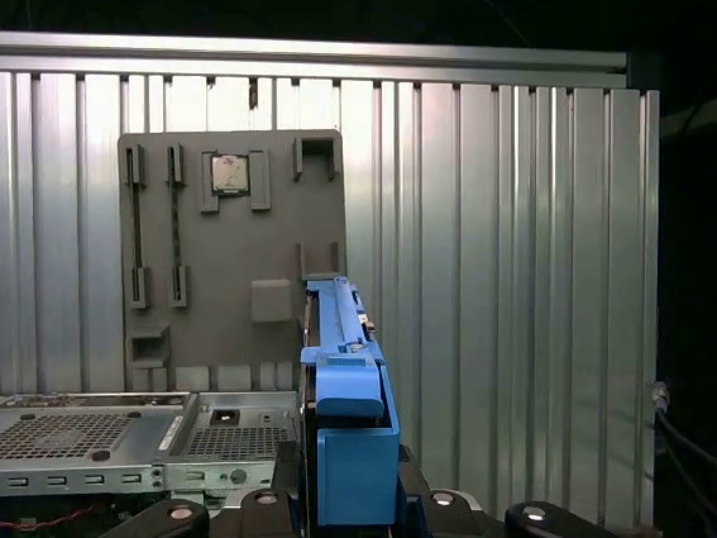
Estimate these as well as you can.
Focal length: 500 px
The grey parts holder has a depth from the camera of 46 centimeters.
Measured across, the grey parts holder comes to 20 centimeters.
